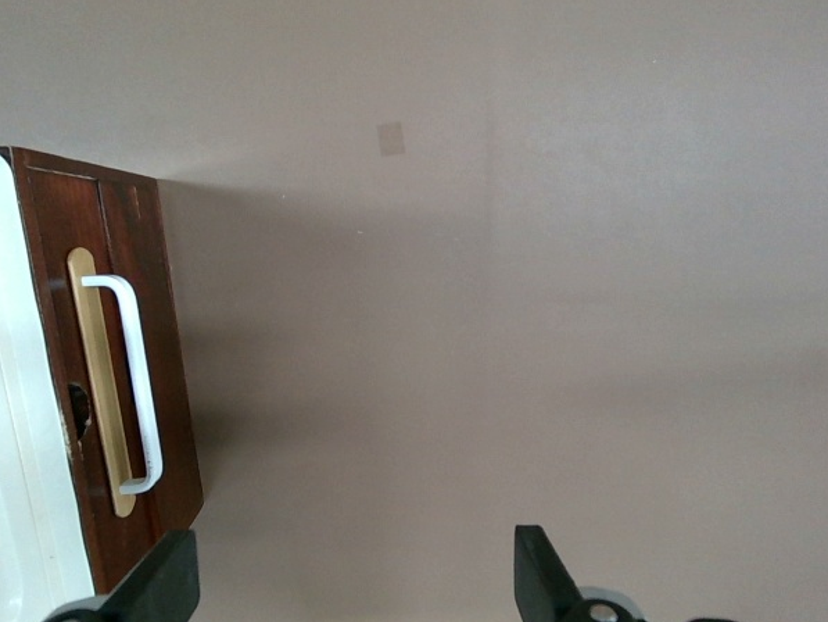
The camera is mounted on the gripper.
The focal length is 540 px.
[request] how far is the handle @ (128, 303) off the gripper centerline, left or right?
[A] right: 18cm
[B] left: 18cm
[reply] B
[request] Up or down, and how much, to bring the fingers in line with the handle @ (128, 303) in the wrist camera picture?
[A] up: 4cm
[B] down: 4cm
[reply] A
[request] Forward gap along the gripper's pointing direction between gripper tips and the handle @ (128, 303)?
[A] 50cm
[B] 24cm
[C] 103cm
[D] 12cm
[reply] B
